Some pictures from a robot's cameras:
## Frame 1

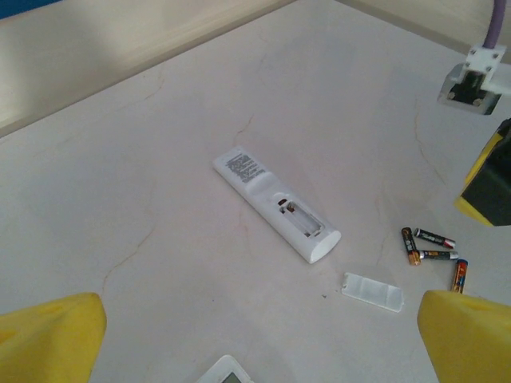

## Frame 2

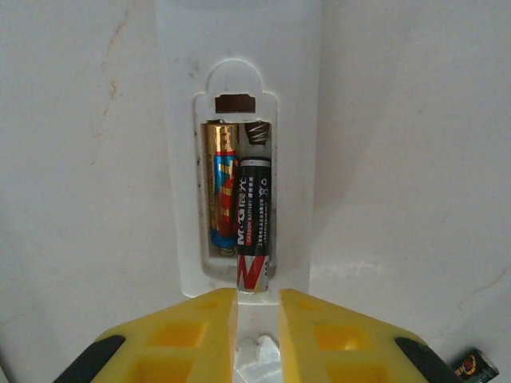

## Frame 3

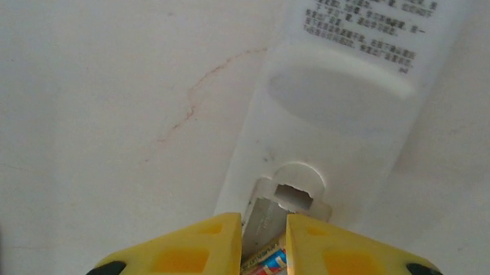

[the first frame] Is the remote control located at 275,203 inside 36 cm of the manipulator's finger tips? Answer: yes
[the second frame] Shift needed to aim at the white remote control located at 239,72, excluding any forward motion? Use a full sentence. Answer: The planar move that aligns the end effector with the white remote control located at 239,72 is 0.6 cm left and 6.3 cm up.
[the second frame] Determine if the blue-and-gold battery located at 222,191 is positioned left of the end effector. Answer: yes
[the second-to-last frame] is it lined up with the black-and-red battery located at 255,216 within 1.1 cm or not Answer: no
